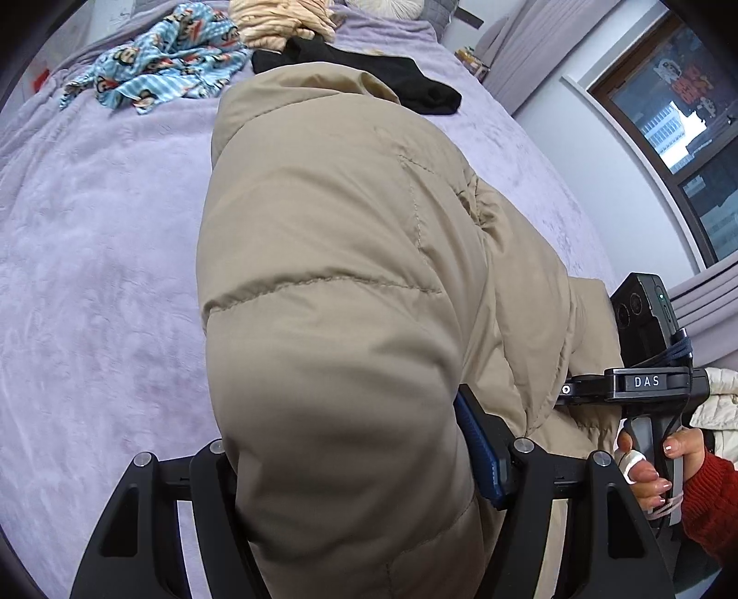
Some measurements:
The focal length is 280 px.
Please compare the spot at pixel (135, 237) and the spot at pixel (413, 551) and say which is nearer to the camera. Return JSON.
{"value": "spot at pixel (413, 551)"}

So how far away from us is the spot at pixel (287, 279) in this picture, in cm? Return JSON.
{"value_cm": 6.5}

checking depth order, the spot at pixel (138, 362) or the spot at pixel (311, 465) nearer the camera? Return JSON.
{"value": "spot at pixel (311, 465)"}

Looking at this photo, what's the depth of the spot at pixel (419, 374), in cm? Return JSON.
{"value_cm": 6.5}

Checking: how far is the spot at pixel (431, 539) from my camera right now, in cm? Return JSON.
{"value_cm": 6.7}

